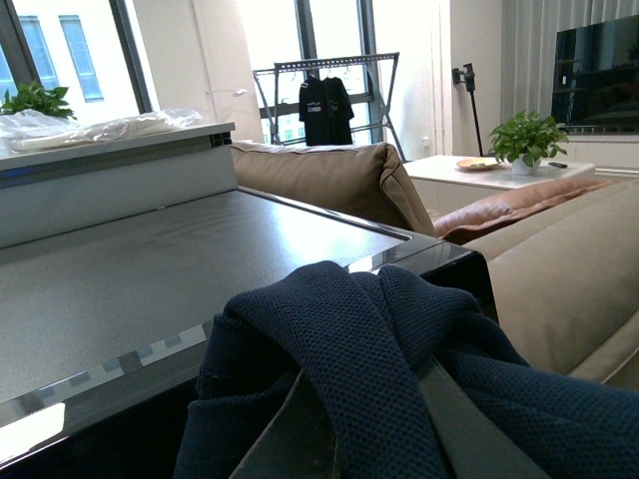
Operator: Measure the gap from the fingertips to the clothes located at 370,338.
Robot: 31 mm
